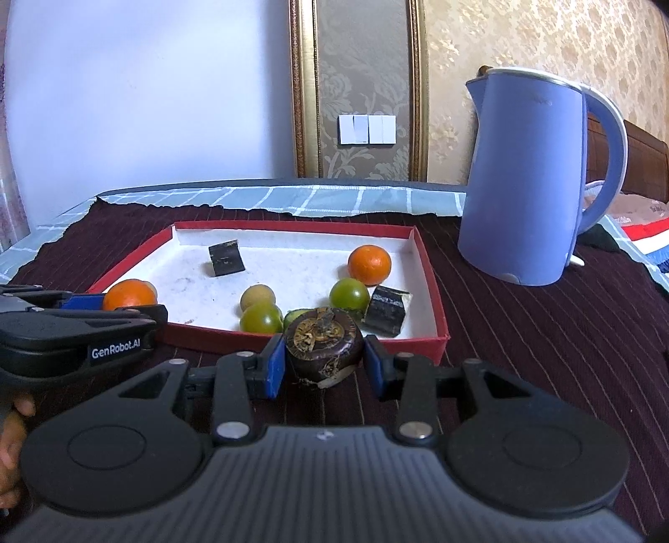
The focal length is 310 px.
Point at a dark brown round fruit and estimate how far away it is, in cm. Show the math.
Position in the image: (324, 340)
Endpoints: (290, 366), (356, 325)
Size in pixels = √((356 - 290)² + (366 - 325)²) = 78 px
True size ≈ 3.4 cm
Distance from the camera = focal length × true size / size in pixels = 310 × 3.4 / 78 = 13.5 cm
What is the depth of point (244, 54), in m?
0.79
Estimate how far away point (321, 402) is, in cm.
18.9
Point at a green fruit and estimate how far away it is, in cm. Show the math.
Position in the image: (263, 317)
Endpoints: (241, 317), (282, 317)
Size in pixels = 282 - 241 = 41 px
True size ≈ 3.1 cm
Distance from the camera = focal length × true size / size in pixels = 310 × 3.1 / 41 = 23.4 cm
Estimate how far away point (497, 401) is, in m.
0.06
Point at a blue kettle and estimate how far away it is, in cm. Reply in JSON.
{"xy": [523, 215], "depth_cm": 27.0}
